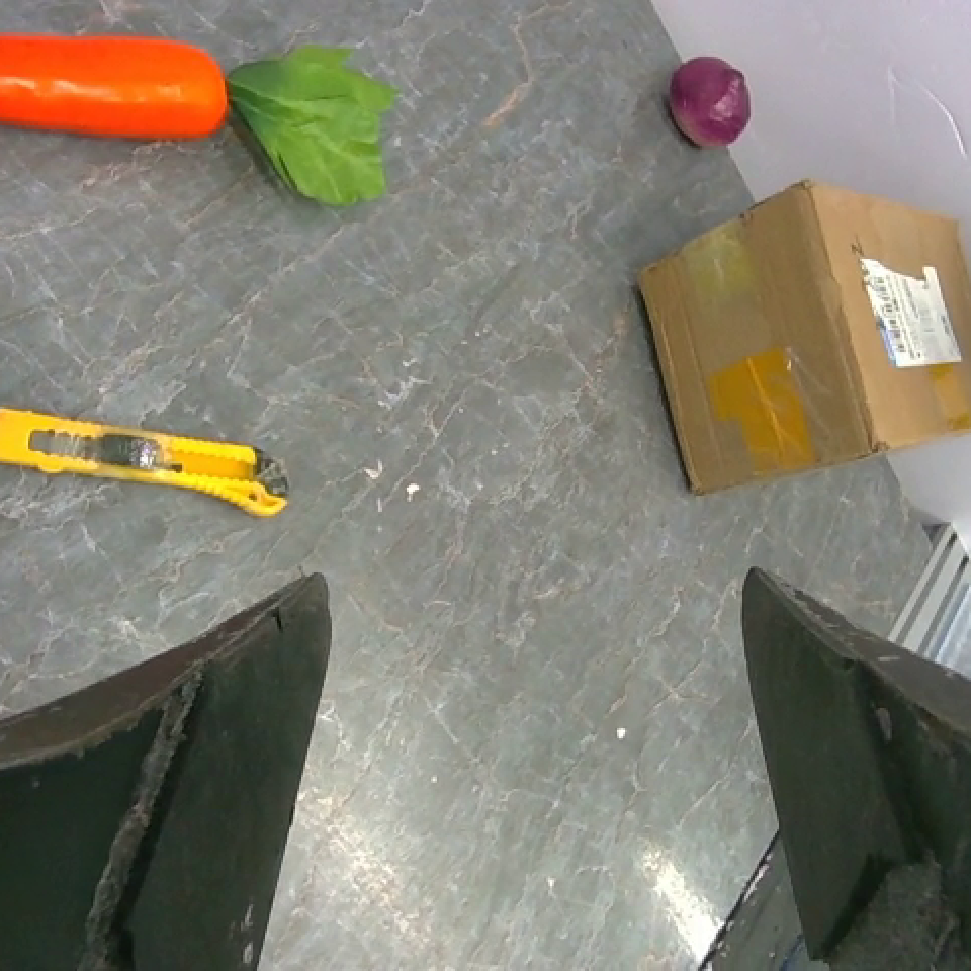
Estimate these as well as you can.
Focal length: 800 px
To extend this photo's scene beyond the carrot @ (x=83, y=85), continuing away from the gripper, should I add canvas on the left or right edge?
left
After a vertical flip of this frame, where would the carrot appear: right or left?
left
